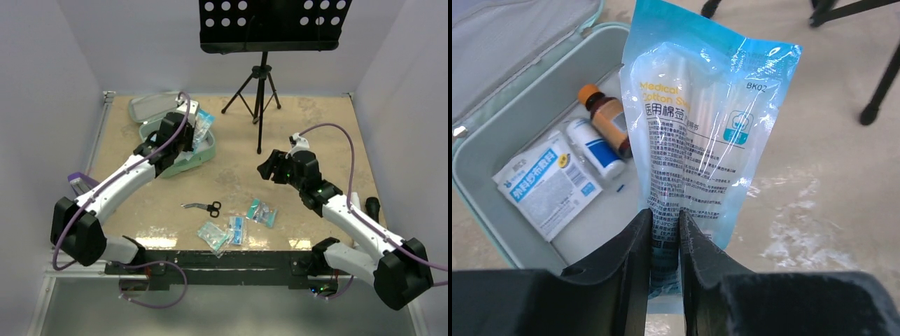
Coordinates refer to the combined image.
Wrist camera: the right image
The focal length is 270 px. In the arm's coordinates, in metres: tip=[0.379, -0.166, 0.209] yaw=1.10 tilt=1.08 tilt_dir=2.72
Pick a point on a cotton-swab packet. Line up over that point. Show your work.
Cotton-swab packet: pixel (697, 127)
Spot straight below the gripper: (665, 215)
Gap right in the picture: about 0.017 m
Gap up in the picture: about 0.044 m
Picture right, in the arm's axes = (cos(yaw), sin(yaw)) = (cos(1.10), sin(1.10)) = (0.454, 0.891)
Picture up, in the arm's axes = (-sin(yaw), cos(yaw)) = (-0.891, 0.454)
Move = gap right * picture right + gap up * picture up = 0.017 * (0.454, 0.891) + 0.044 * (-0.891, 0.454) = (-0.031, 0.035) m
Target = tip + move = (0.379, -0.166) + (-0.031, 0.035) = (0.348, -0.131) m
Distance to move = sqrt((-0.031)^2 + 0.035^2) = 0.047 m
Lined up before moving (within 0.02 m)? 0.047 >= 0.02, so no
